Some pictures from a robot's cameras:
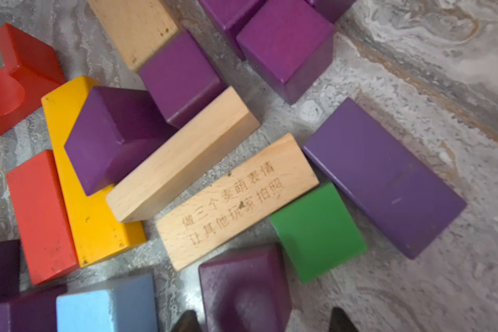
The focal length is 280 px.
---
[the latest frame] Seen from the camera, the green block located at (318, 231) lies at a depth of 11.8 centimeters.
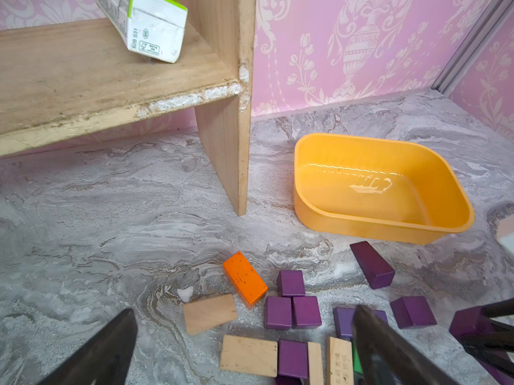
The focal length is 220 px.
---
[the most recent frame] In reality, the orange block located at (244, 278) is 3.2 centimeters wide.
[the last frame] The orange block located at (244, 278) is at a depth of 27.8 centimeters.
